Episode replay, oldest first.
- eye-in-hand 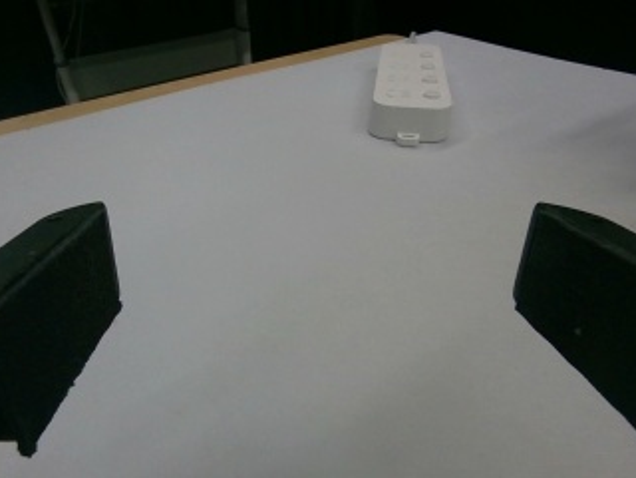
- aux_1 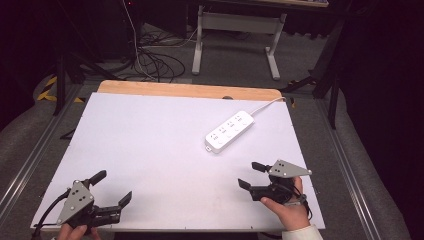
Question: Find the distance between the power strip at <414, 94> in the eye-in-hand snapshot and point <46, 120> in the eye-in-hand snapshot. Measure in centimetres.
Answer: 38.2 cm

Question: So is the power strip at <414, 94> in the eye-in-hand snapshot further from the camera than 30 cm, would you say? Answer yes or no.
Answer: yes

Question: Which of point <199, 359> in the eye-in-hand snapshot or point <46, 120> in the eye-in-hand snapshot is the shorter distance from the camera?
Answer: point <199, 359> in the eye-in-hand snapshot

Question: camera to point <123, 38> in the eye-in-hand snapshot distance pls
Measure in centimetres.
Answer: 152.4 cm

